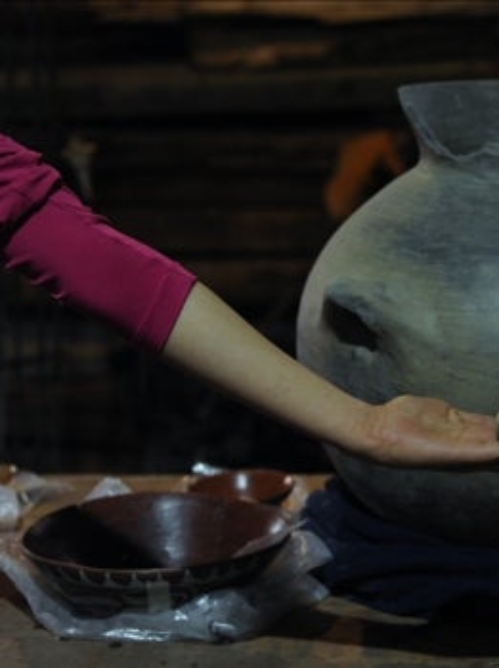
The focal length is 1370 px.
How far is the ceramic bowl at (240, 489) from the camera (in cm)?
333.7
